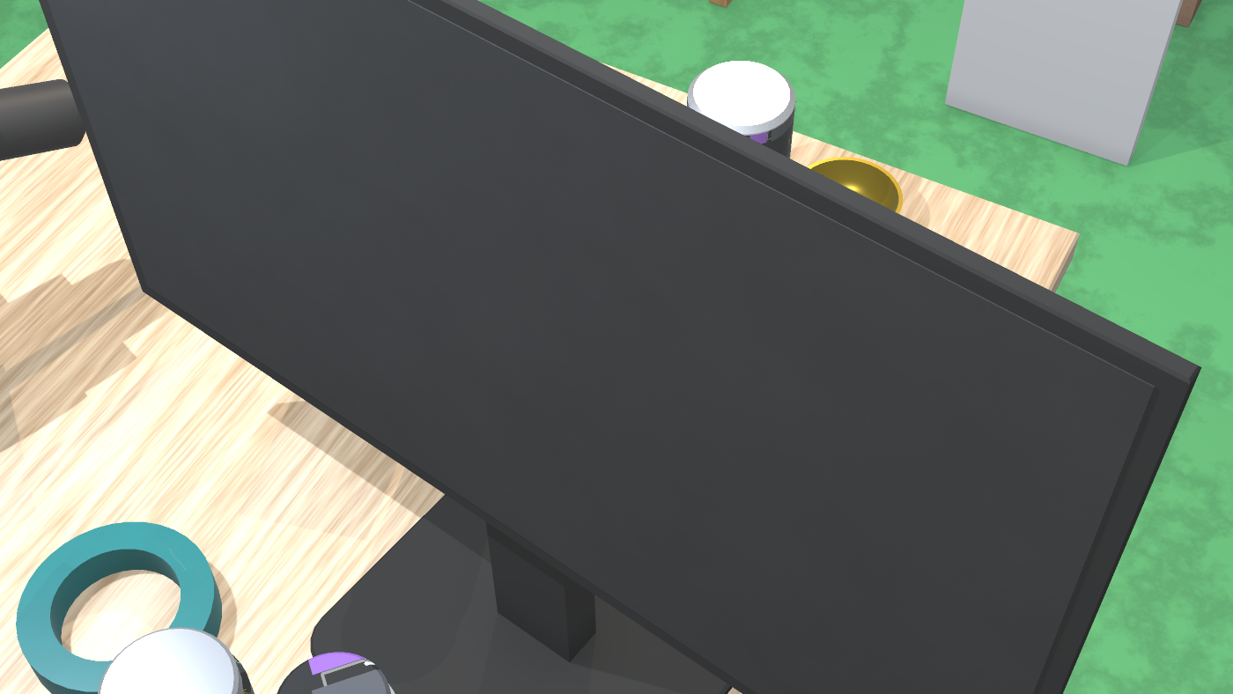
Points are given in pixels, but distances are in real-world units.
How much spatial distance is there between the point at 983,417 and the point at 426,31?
0.816 ft

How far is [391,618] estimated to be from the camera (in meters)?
0.974

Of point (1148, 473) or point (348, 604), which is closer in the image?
point (1148, 473)

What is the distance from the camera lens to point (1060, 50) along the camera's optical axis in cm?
239.3

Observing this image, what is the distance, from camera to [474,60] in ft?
1.984

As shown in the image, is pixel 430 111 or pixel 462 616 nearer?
pixel 430 111

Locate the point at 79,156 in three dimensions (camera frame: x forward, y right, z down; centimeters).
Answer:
(124.2, -40.7, -14.5)

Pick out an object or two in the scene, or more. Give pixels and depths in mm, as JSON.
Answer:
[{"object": "monitor", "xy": [622, 360], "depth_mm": 676}]

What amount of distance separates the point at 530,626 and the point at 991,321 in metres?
0.502

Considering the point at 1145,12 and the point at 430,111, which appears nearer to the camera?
the point at 430,111

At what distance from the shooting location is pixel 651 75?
263.0 centimetres

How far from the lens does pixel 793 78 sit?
2.621 meters

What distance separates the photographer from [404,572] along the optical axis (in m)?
0.994

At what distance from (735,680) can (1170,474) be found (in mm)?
1480

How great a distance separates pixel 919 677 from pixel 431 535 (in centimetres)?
40.4

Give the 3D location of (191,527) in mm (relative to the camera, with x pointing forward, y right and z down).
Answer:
(1029, -267, 113)

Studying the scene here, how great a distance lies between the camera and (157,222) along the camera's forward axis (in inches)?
35.33

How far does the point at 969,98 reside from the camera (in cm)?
254.1
